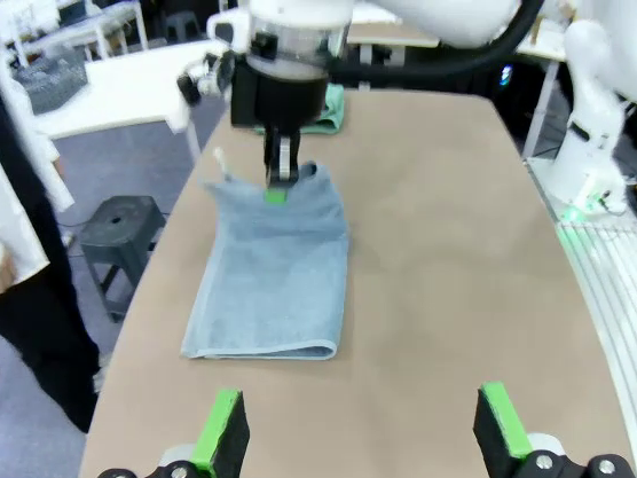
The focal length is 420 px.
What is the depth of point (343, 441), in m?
0.386
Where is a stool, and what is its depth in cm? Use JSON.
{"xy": [177, 22], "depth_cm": 300.4}
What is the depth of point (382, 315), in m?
0.485
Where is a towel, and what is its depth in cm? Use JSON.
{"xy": [268, 303], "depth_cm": 49.0}
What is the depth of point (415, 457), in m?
0.375
